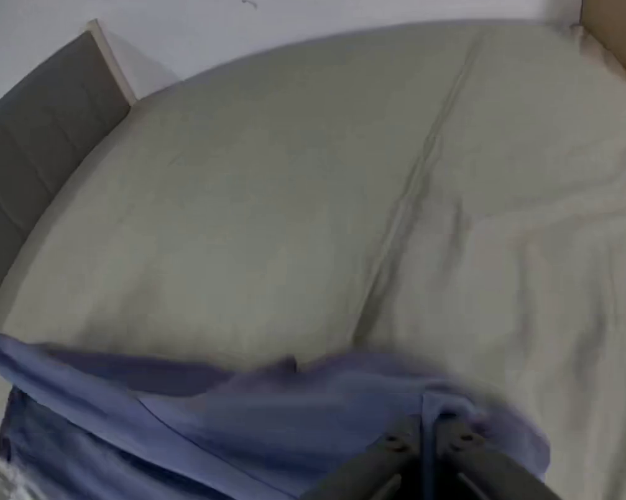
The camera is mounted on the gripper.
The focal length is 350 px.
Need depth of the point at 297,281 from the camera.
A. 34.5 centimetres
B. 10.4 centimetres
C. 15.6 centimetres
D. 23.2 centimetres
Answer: A.
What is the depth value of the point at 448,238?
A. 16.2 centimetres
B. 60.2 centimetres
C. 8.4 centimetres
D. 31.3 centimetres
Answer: D.
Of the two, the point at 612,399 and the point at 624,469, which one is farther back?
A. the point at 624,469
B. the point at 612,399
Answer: B.
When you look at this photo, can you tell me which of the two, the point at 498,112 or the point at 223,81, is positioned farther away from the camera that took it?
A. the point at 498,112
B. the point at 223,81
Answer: B.
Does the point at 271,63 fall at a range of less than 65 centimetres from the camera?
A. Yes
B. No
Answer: B.
